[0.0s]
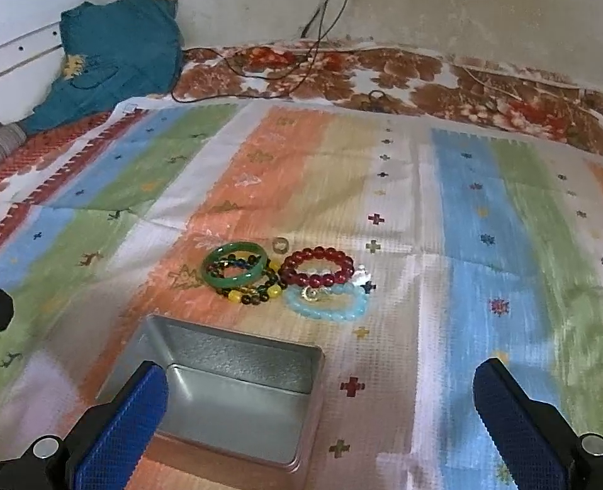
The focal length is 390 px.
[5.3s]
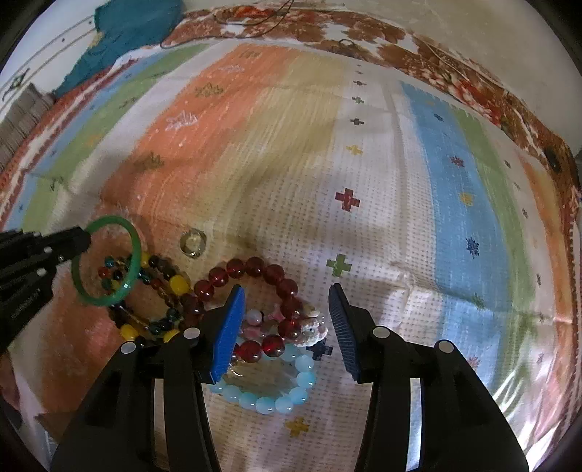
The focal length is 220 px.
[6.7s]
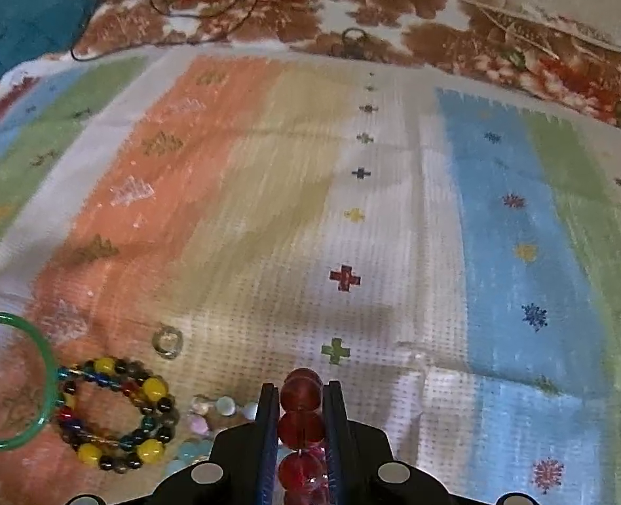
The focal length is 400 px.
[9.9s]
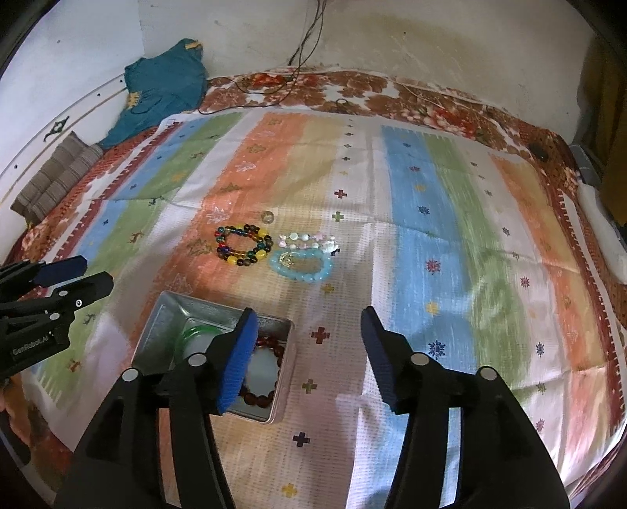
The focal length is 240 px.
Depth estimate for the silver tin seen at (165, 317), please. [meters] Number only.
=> 0.205
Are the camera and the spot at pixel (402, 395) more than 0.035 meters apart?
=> yes
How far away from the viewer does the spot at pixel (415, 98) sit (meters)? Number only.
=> 0.614
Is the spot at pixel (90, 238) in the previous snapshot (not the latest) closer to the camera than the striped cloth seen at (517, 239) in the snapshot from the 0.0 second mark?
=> yes
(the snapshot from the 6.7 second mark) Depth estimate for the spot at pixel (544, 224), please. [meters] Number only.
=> 0.309
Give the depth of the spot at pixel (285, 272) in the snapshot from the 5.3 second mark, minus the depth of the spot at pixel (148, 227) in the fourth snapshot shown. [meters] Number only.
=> -0.191
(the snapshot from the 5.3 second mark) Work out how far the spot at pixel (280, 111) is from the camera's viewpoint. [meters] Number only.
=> 0.211
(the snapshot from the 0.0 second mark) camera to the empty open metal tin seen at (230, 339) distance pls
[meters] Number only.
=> 0.263
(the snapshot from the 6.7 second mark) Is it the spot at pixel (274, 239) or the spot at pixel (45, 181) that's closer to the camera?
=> spot at pixel (274, 239)
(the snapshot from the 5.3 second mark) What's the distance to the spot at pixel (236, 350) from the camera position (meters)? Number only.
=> 0.109
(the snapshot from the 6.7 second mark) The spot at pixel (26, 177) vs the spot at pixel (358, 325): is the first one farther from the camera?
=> yes
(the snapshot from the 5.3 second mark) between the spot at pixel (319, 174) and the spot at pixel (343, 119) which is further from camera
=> spot at pixel (343, 119)
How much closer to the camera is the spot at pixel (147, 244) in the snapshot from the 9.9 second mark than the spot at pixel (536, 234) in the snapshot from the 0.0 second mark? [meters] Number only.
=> 0.122
